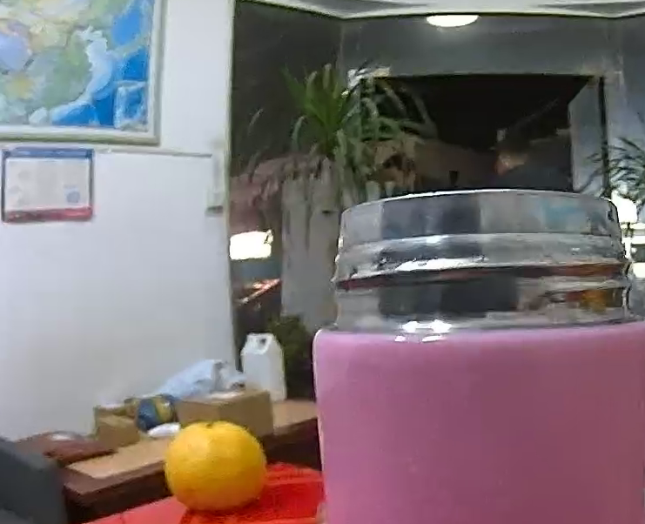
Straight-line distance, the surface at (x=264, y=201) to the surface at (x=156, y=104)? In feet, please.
2.3
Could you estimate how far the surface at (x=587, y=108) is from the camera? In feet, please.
11.2
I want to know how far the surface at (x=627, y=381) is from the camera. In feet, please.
0.3
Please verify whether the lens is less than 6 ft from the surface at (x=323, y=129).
no
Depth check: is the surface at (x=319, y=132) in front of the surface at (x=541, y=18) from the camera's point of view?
yes
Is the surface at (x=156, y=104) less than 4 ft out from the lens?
no
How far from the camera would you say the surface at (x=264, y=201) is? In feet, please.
10.2
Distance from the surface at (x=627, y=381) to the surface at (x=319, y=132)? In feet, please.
9.0
